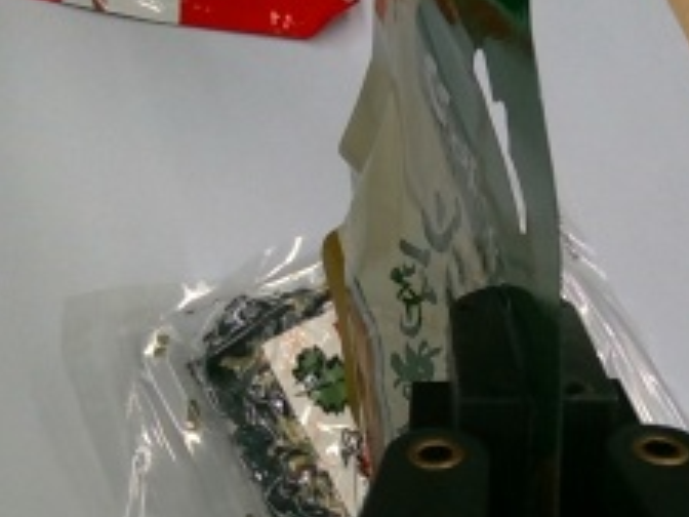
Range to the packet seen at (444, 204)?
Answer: Looks like 12.1 cm.
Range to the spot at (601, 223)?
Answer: Looks like 38.7 cm.
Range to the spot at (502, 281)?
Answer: Looks like 9.6 cm.
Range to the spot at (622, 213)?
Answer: Looks like 39.1 cm.
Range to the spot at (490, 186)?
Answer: Looks like 9.5 cm.
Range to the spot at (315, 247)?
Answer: Looks like 35.2 cm.
